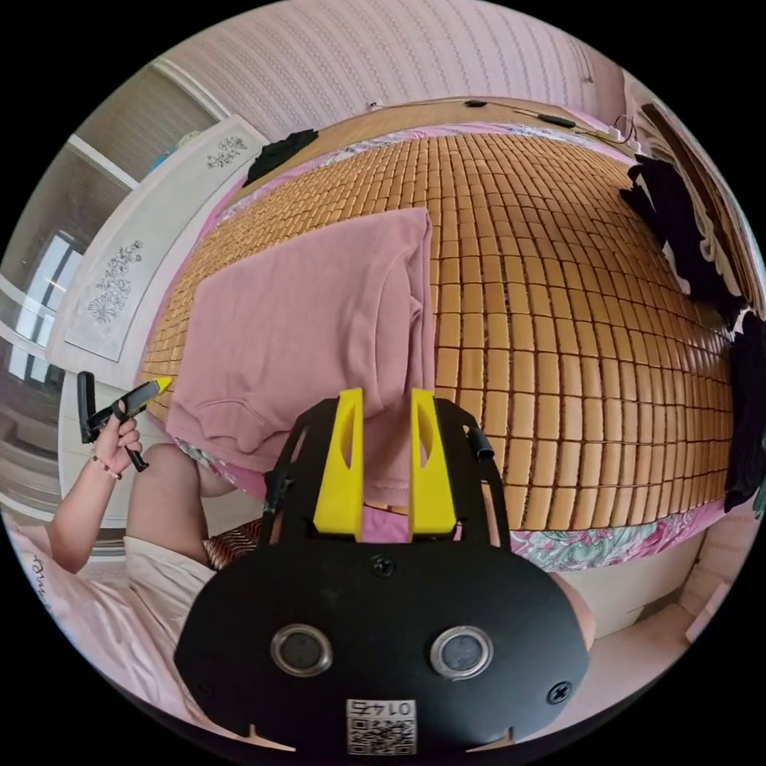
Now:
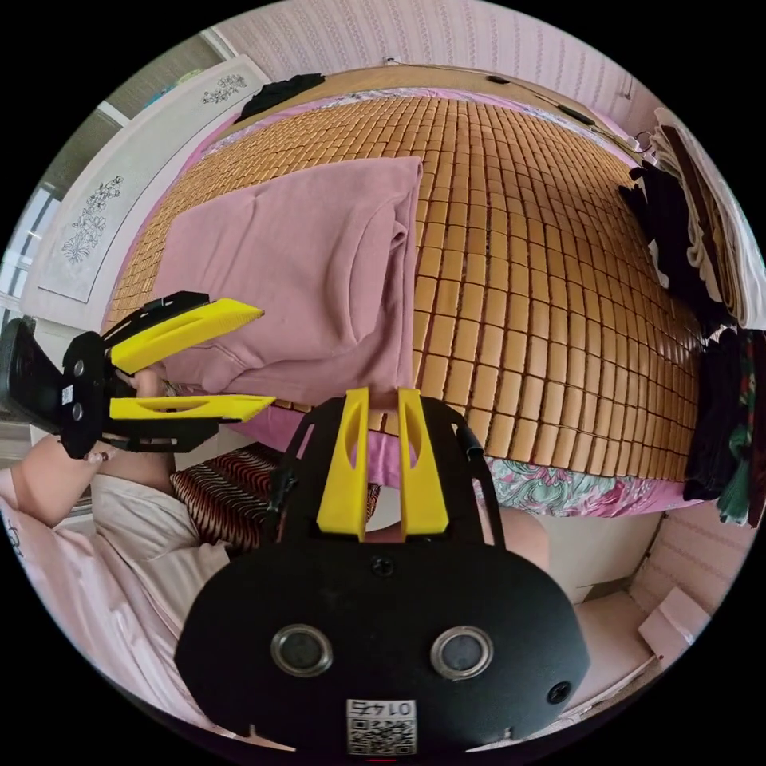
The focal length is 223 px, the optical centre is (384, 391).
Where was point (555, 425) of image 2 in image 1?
[595, 487]
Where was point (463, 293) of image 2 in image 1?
[487, 360]
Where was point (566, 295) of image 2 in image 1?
[595, 340]
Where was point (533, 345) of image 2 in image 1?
[566, 405]
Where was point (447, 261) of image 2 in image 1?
[467, 326]
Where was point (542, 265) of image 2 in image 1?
[566, 310]
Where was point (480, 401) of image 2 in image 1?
[515, 477]
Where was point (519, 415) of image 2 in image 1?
[556, 484]
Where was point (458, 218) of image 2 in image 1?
[471, 274]
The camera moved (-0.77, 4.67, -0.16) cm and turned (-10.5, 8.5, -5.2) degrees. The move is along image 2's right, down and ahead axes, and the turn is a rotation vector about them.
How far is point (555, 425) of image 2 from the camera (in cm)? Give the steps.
Same point in image 1: (595, 487)
Lens distortion: too large to triangulate
Depth by eye ≈ 20.8 cm
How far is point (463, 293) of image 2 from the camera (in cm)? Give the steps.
Same point in image 1: (487, 360)
Lens distortion: too large to triangulate
Depth by eye ≈ 23.5 cm
